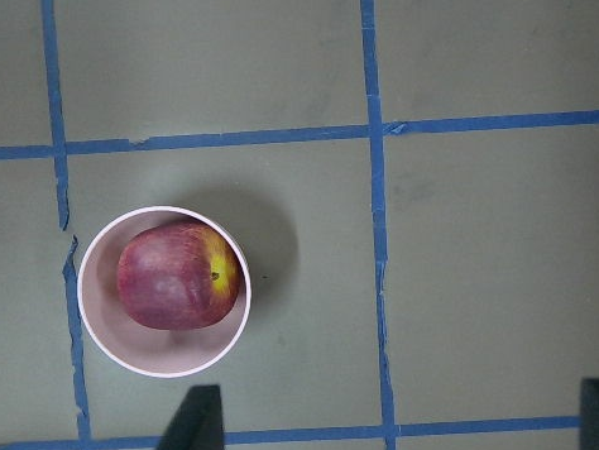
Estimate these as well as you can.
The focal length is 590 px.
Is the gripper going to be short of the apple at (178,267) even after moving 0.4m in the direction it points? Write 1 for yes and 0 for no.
0
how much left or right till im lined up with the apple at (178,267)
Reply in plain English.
Something like 0.128m left.
